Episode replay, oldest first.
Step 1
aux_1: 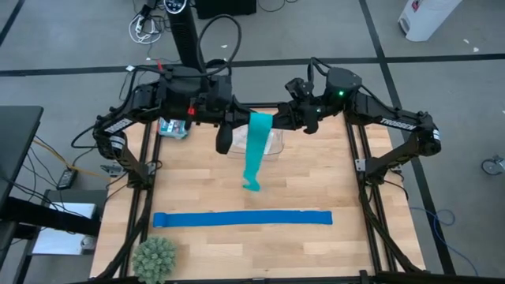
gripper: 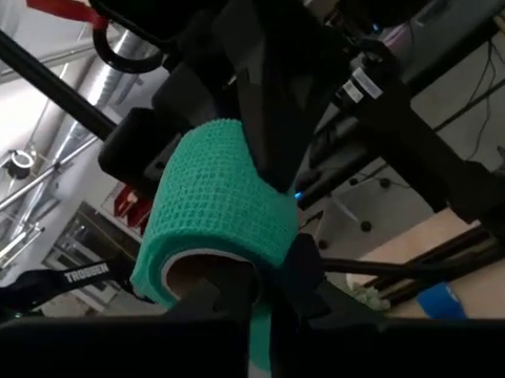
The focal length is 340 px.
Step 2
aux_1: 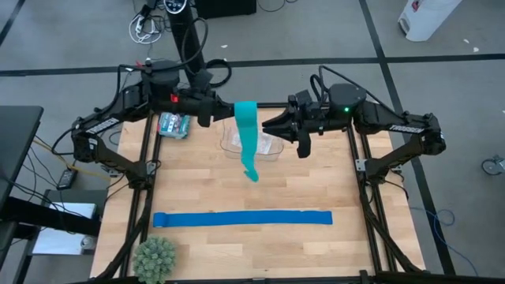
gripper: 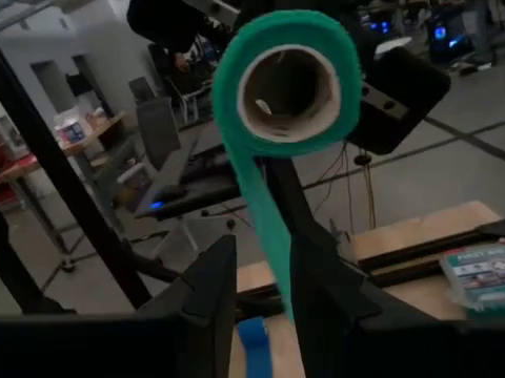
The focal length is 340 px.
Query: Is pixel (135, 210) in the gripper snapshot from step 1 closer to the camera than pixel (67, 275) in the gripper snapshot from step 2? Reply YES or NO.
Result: NO
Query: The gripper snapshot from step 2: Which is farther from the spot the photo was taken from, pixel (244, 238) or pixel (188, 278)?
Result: pixel (244, 238)
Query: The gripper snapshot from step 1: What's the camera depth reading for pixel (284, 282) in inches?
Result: 3.0
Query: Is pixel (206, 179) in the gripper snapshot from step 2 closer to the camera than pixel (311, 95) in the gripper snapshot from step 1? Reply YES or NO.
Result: NO
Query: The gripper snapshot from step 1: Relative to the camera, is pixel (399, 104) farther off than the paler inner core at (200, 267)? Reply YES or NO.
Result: YES
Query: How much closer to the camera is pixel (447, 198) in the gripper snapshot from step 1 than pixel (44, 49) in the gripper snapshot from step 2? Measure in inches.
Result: 137.9
